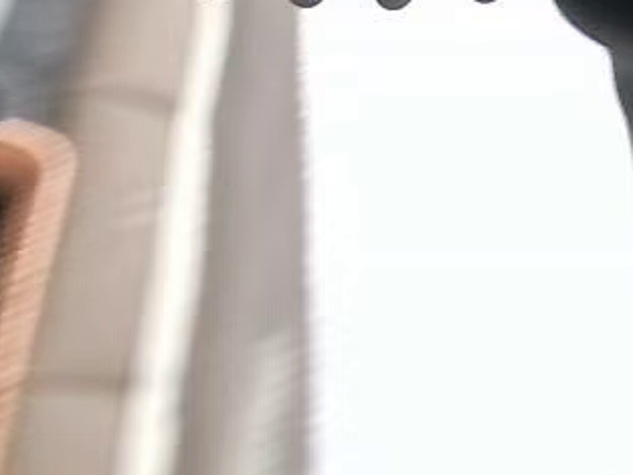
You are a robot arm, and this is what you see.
> How far back from the lens is the spot at 320,225? (in centimeters)
approximately 43.8 centimetres
> From where the camera stands, is the spot at 168,45 or the spot at 318,221 closer?
the spot at 318,221
> Work out whether the spot at 96,447 or the spot at 468,467 is the more distant one.
the spot at 96,447
> distance from camera to the spot at 31,425? (in centimeters)
approximately 42.2 centimetres
> How far off is the spot at 601,393 from whoever took this picture? (in centimeters)
approximately 47.1 centimetres
> Taking depth into account, what's the distance between the spot at 168,45 and the spot at 601,393? (in centimeters)
approximately 48.3 centimetres
> How far off is the spot at 318,221 from the spot at 320,225? (in centimeters)
approximately 0.4 centimetres
> Measure the spot at 468,467 to the spot at 31,425, straight line. (in centimeters)
approximately 27.0 centimetres
